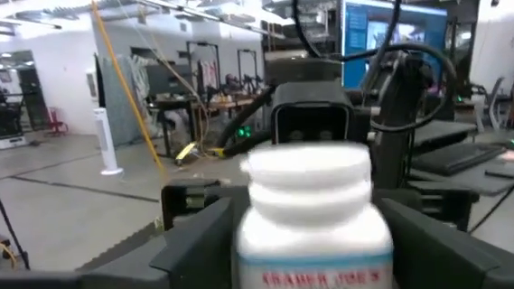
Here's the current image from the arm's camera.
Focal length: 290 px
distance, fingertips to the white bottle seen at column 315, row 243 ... 2.8 cm.
